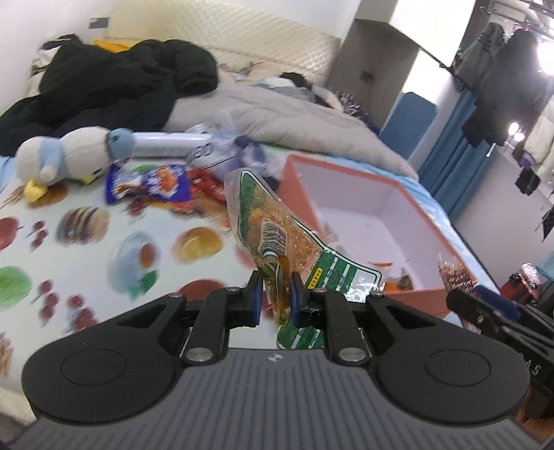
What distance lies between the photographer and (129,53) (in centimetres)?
63.1

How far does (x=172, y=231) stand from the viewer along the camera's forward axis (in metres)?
0.413

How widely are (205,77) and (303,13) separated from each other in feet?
4.944

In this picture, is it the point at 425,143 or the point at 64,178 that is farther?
the point at 425,143

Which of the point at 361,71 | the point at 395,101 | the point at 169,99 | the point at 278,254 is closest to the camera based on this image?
the point at 278,254

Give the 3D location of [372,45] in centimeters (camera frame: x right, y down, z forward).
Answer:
(82.2, -145.8, 173.7)

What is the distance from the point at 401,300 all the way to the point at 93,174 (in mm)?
565

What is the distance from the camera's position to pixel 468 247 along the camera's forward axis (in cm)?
189.6

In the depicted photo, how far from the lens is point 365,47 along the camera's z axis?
5.746ft

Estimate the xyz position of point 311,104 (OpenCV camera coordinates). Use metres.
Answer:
(0.174, -0.559, 1.187)

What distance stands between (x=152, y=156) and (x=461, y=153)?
238.9cm

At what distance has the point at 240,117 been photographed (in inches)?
29.21

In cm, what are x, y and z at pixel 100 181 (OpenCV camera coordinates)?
(-36.1, -7.3, 44.0)

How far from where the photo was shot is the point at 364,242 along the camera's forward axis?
1.805ft

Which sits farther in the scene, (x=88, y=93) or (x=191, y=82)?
(x=191, y=82)

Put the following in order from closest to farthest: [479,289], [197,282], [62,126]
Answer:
[479,289] → [197,282] → [62,126]

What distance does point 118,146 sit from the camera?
41.0 centimetres

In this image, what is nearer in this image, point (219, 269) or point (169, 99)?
point (219, 269)

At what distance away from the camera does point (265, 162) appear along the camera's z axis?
1.775 feet

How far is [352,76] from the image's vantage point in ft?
6.323

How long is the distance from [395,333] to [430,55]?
7.266ft

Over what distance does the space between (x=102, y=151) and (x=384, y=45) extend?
226.0 cm

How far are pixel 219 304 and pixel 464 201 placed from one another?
8.205 feet
